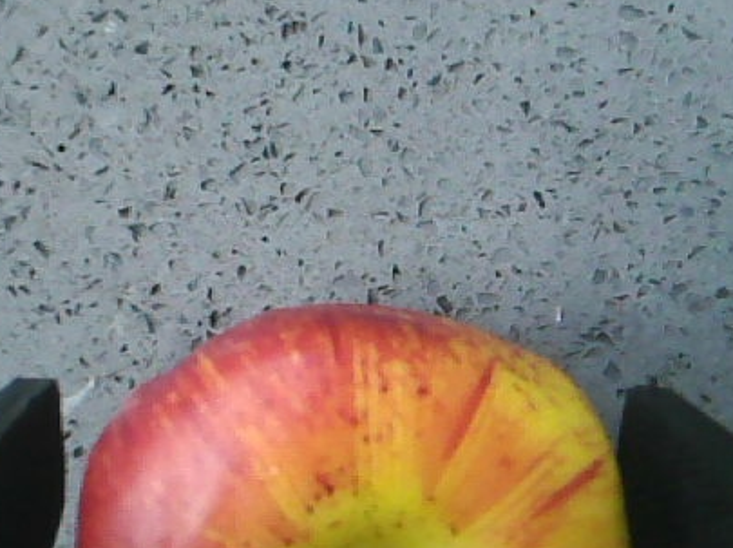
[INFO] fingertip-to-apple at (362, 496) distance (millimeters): 33
